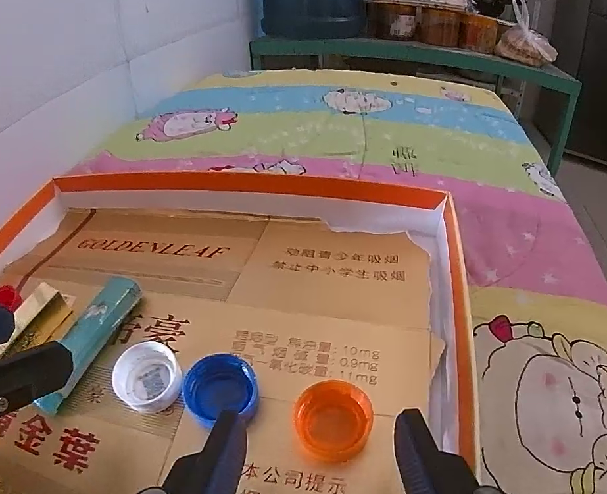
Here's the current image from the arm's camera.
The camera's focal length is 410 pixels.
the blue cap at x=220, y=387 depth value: 157 millimetres
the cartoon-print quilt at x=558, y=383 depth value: 161 millimetres
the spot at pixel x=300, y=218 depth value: 262 millimetres
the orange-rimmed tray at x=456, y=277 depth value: 181 millimetres
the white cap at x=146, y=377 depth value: 161 millimetres
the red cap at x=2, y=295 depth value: 199 millimetres
